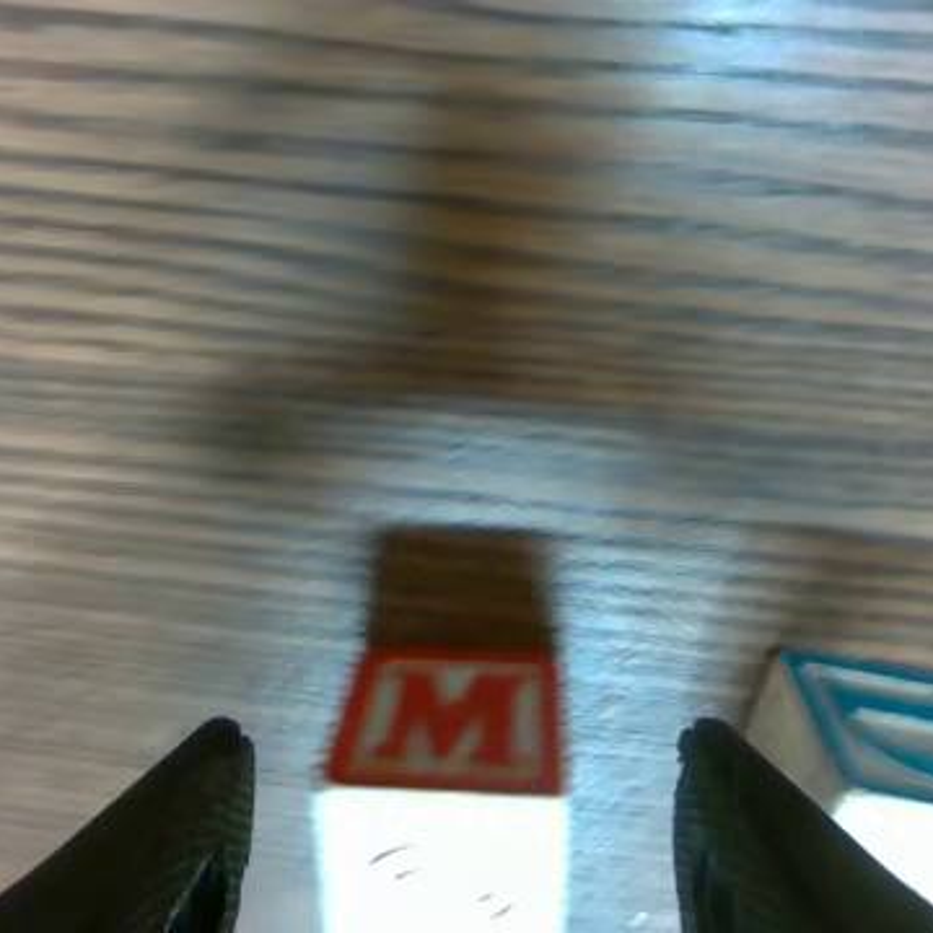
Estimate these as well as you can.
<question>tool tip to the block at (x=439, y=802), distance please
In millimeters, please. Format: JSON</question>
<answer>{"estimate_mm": 5}</answer>
